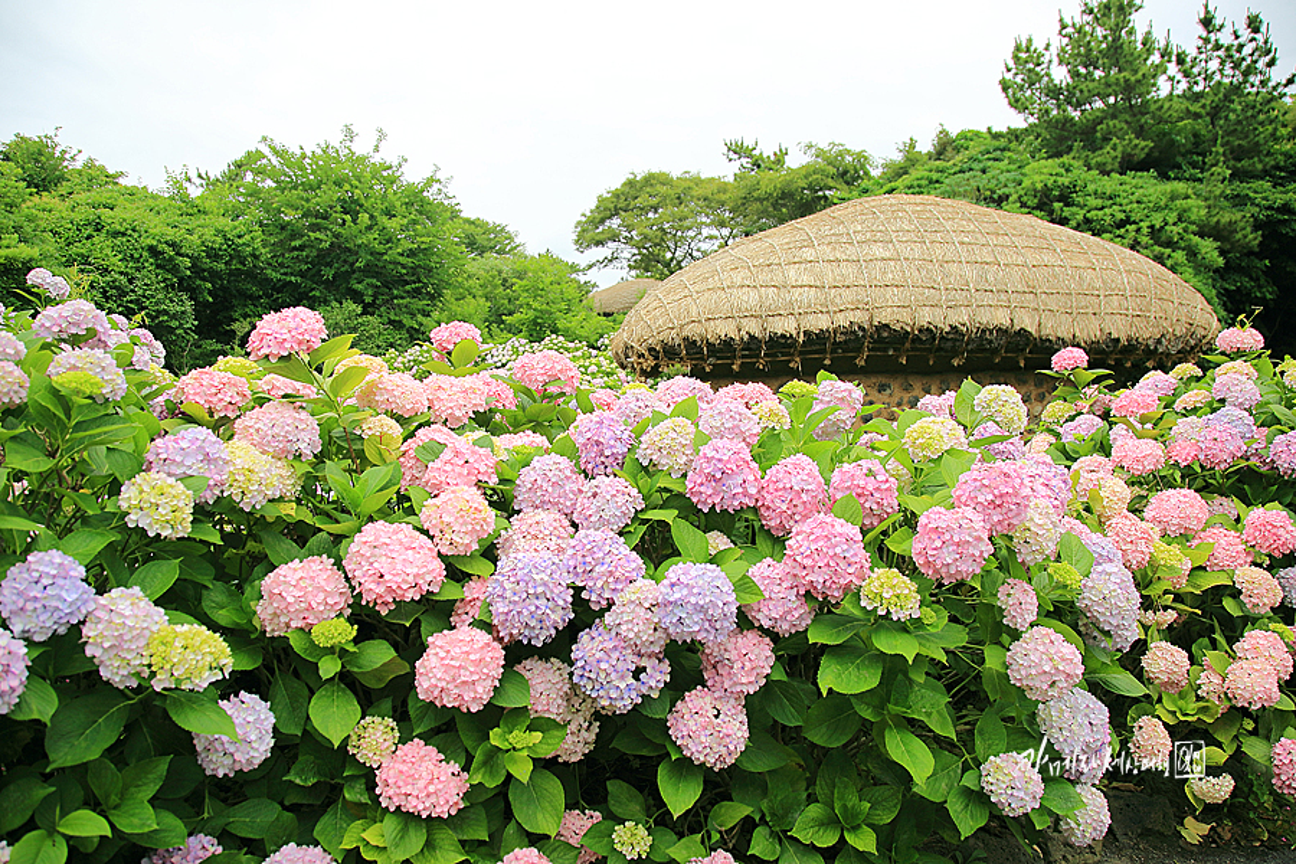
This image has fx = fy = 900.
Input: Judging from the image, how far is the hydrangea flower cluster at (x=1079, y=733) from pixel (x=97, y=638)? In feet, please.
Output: 5.6
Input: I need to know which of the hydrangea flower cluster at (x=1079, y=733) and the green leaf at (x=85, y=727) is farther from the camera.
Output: hydrangea flower cluster
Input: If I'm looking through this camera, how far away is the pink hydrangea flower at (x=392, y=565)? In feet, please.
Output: 5.0
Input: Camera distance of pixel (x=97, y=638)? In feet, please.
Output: 4.2
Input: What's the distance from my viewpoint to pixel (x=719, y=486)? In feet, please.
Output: 5.7
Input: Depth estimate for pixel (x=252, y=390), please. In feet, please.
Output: 5.9
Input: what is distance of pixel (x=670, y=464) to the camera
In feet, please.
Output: 5.9
